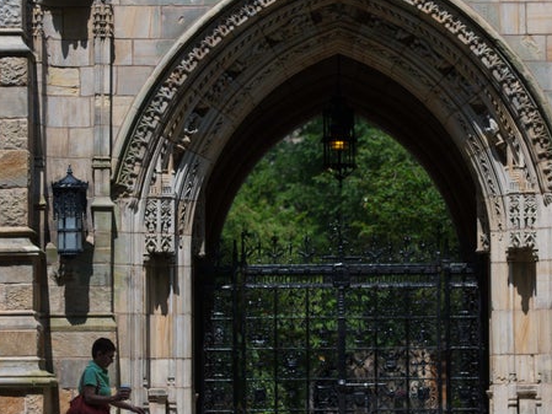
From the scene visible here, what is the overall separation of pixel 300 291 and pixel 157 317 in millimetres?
2926

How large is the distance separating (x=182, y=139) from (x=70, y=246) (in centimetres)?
158

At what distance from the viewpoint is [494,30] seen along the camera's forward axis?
54.4ft

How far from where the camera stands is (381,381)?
17.7m

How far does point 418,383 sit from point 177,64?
13.9ft

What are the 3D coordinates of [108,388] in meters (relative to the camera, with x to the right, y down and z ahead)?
(-1.31, 1.42, 13.85)

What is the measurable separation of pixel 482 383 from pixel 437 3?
395 centimetres

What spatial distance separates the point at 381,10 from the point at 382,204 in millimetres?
19409

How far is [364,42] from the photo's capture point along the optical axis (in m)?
17.4

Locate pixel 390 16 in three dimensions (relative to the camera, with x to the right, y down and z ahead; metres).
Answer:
(1.10, -1.83, 17.01)

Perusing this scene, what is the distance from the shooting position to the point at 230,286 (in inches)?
708

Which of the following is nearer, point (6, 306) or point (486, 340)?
point (6, 306)

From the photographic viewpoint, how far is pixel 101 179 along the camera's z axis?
1653 centimetres

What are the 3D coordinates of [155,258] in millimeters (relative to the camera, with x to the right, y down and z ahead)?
(-1146, 492, 16869)

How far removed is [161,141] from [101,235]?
108 cm

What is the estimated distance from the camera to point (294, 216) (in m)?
40.7

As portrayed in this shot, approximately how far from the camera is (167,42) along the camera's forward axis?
657 inches

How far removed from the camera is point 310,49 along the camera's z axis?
1748 centimetres

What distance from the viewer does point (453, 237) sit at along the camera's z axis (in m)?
34.6
